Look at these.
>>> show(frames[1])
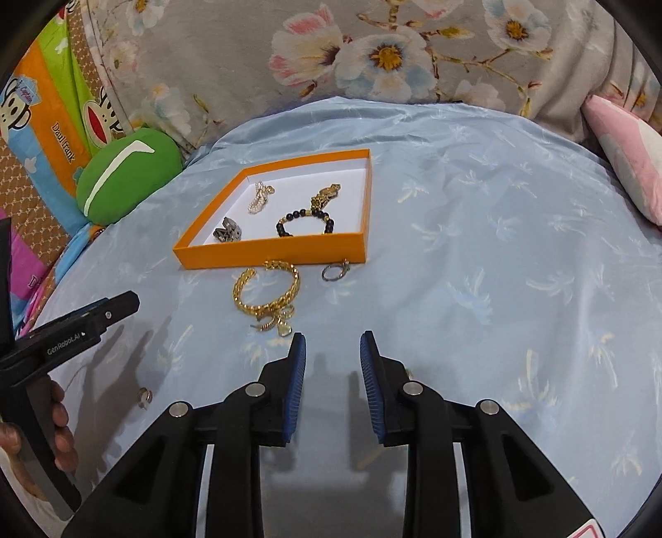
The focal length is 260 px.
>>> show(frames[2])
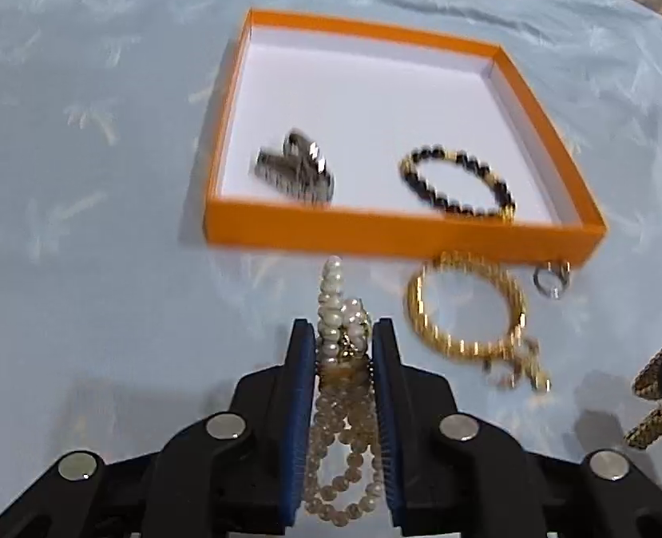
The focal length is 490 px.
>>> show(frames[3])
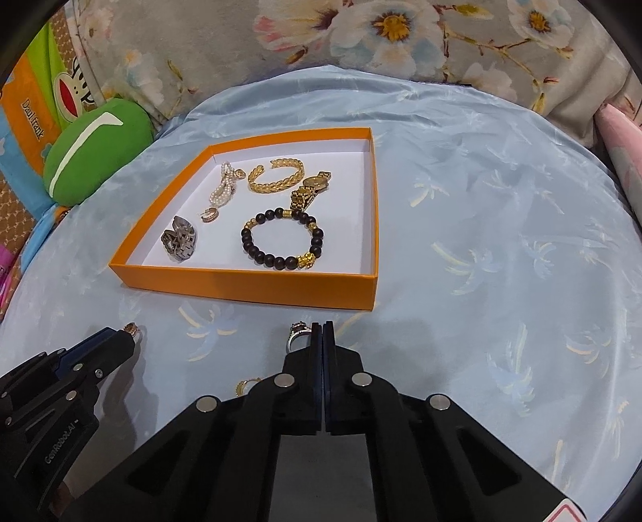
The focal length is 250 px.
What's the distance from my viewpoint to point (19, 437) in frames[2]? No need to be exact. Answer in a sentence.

It's roughly 6 inches from the lens.

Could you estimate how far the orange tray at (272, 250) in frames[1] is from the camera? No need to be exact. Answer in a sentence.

It's 9 inches away.

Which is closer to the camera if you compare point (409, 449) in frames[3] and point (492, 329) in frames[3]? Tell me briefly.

point (409, 449) in frames[3]

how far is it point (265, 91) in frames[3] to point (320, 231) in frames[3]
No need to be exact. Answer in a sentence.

The distance is about 15 inches.

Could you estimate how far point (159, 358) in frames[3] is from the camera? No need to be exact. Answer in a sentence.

That's 5 inches.

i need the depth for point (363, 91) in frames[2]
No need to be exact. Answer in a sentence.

It's about 13 inches away.

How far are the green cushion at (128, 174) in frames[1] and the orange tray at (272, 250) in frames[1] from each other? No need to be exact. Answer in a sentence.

I'd say 25 inches.

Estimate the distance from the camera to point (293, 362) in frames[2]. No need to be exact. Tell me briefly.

Depth: 4 inches.

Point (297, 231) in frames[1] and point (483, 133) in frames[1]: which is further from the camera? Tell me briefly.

Looks like point (483, 133) in frames[1].

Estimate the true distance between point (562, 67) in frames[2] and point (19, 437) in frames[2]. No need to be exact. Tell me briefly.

Estimated: 20 inches.

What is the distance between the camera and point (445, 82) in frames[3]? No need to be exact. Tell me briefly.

About 14 inches.

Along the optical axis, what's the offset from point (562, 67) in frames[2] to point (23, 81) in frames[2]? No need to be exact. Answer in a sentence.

Depth difference is -5 inches.

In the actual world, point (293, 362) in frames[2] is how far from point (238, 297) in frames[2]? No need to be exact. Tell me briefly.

Around 4 inches.

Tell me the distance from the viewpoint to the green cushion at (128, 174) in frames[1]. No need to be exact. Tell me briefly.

19 inches from the camera.

